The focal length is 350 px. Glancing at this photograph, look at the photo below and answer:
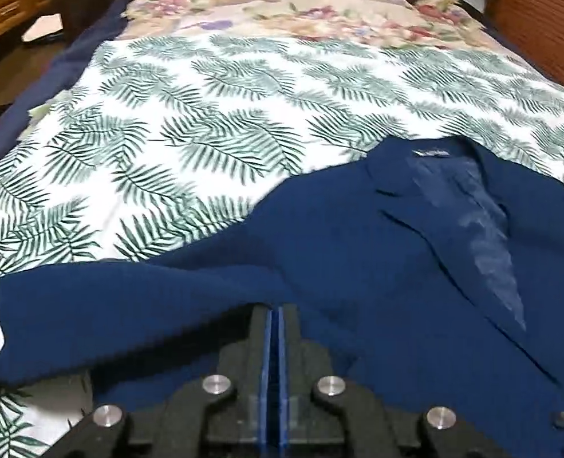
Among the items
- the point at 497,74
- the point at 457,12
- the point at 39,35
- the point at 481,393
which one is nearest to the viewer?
the point at 481,393

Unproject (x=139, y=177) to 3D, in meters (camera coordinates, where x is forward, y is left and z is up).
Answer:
(0.365, 0.157, 0.057)

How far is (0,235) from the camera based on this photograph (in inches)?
11.85

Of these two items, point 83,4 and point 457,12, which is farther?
point 457,12

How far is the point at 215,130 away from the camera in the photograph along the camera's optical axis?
44.2 cm

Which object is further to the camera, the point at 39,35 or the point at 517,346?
the point at 39,35

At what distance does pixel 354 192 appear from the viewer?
35.8 cm

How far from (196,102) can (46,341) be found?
1.329ft

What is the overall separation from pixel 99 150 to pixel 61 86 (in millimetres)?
322

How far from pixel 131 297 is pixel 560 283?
1.319 feet

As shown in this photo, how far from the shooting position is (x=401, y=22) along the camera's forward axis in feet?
3.26

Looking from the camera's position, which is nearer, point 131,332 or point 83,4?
point 131,332

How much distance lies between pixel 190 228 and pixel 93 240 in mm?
98

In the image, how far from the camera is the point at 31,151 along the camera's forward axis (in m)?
0.41

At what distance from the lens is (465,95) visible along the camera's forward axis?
0.57 meters

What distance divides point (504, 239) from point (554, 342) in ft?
0.42

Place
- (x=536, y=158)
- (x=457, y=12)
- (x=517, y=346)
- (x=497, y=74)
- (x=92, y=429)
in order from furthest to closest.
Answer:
(x=457, y=12) → (x=497, y=74) → (x=536, y=158) → (x=517, y=346) → (x=92, y=429)

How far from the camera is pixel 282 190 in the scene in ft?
1.15

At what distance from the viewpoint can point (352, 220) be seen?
327 millimetres

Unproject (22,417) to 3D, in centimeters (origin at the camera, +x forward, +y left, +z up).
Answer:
(18.2, 19.6, -14.4)

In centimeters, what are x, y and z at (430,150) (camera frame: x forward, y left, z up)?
(41.9, -19.2, 10.1)

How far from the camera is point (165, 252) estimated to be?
29.7 centimetres

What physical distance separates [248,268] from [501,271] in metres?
0.25
